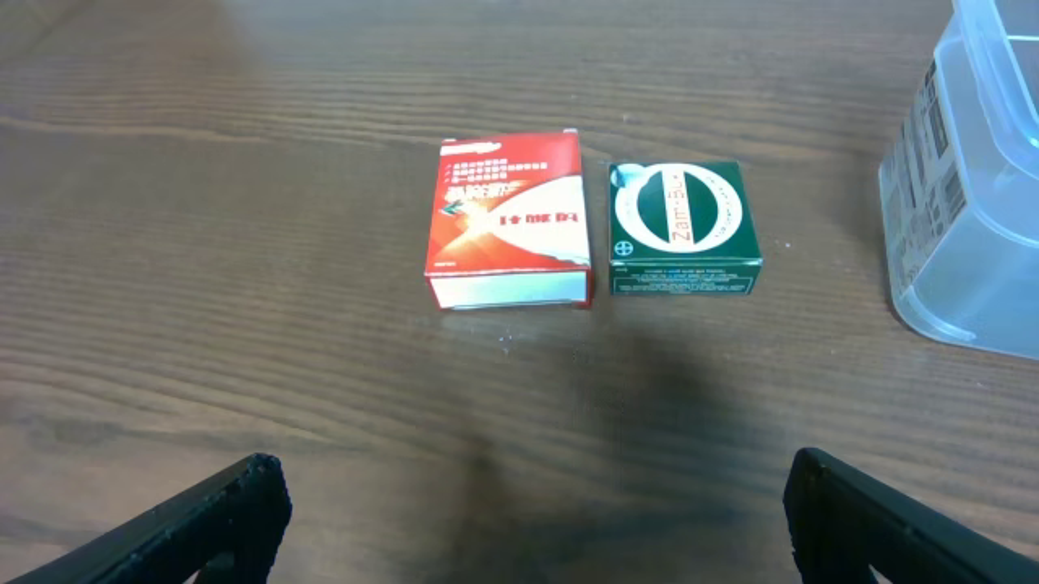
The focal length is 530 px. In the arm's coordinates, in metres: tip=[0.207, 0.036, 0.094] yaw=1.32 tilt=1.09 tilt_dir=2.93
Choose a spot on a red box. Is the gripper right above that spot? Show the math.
Red box: at (510, 258)
Spot straight below the gripper: (545, 574)
Offset right in the picture ≈ -0.011 m
Offset up in the picture ≈ 0.117 m
Picture right, in the arm's axes = (cos(yaw), sin(yaw)) = (cos(1.32), sin(1.32)) = (0.248, 0.969)
Picture up, in the arm's axes = (-sin(yaw), cos(yaw)) = (-0.969, 0.248)
Move = offset right · picture right + offset up · picture up = -0.011 · (0.248, 0.969) + 0.117 · (-0.969, 0.248) = (-0.116, 0.018) m
New position = tip + move = (0.207, 0.036) + (-0.116, 0.018) = (0.091, 0.054) m
Distance to move = √((-0.116)² + 0.018²) = 0.117 m
Lined up (within 0.02 m)? 0.117 ≥ 0.02, so no
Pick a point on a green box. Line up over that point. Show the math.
Green box: at (684, 237)
Spot straight below the gripper: (545, 574)
Offset right in the picture ≈ 0.064 m
Offset up in the picture ≈ 0.125 m
Picture right, in the arm's axes = (cos(yaw), sin(yaw)) = (cos(1.32), sin(1.32)) = (0.248, 0.969)
Picture up, in the arm's axes = (-sin(yaw), cos(yaw)) = (-0.969, 0.248)
Move = offset right · picture right + offset up · picture up = 0.064 · (0.248, 0.969) + 0.125 · (-0.969, 0.248) = (-0.105, 0.093) m
New position = tip + move = (0.207, 0.036) + (-0.105, 0.093) = (0.102, 0.129) m
Distance to move = √((-0.105)² + 0.093²) = 0.140 m
Already lined up (within 0.02 m)? 0.140 ≥ 0.02, so no
